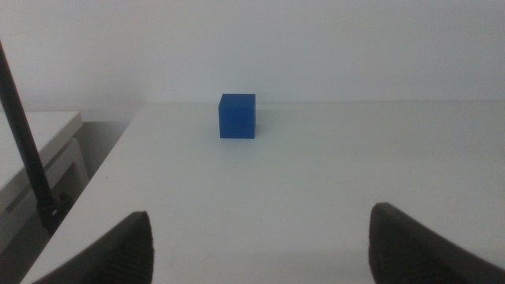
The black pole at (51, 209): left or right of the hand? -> left
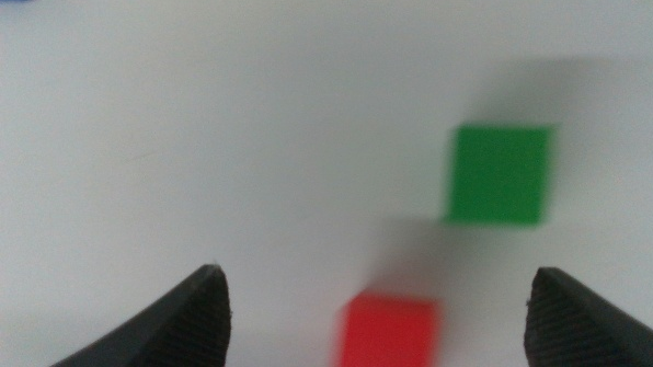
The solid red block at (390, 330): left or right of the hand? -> right
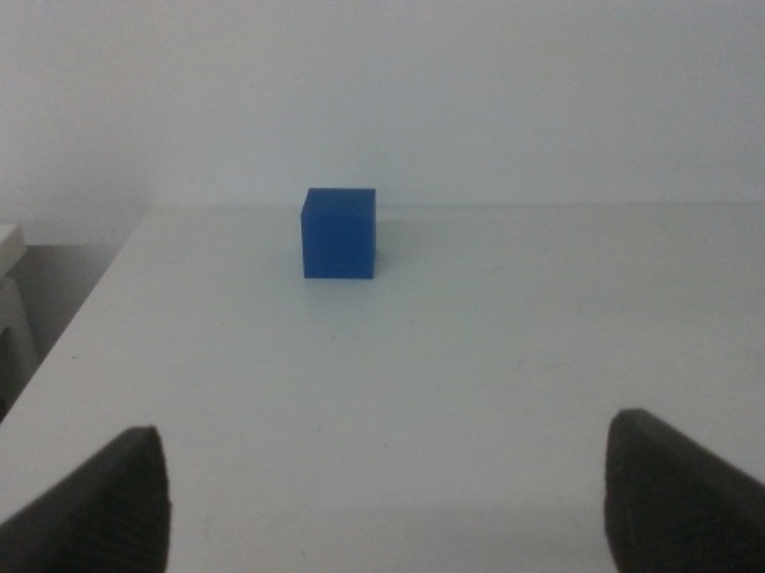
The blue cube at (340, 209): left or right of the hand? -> left
